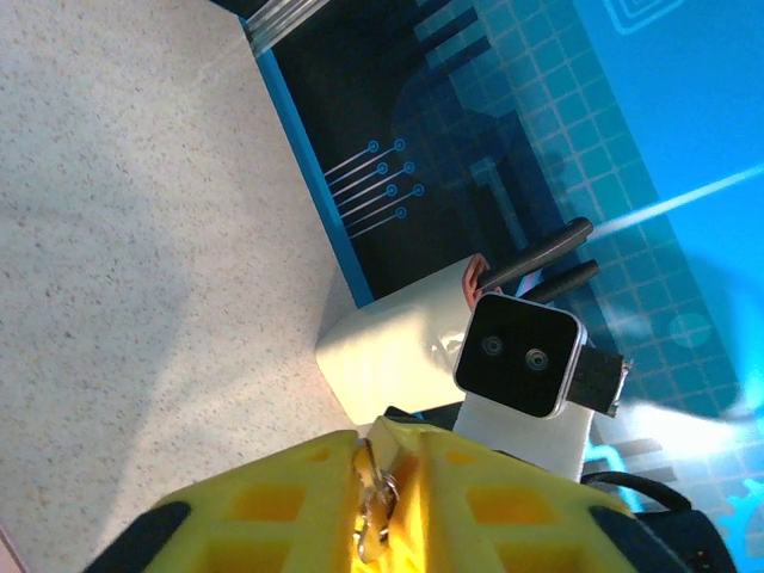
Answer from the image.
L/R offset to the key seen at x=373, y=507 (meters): 0.003 to the left
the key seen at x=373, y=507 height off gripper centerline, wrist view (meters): 0.010 down
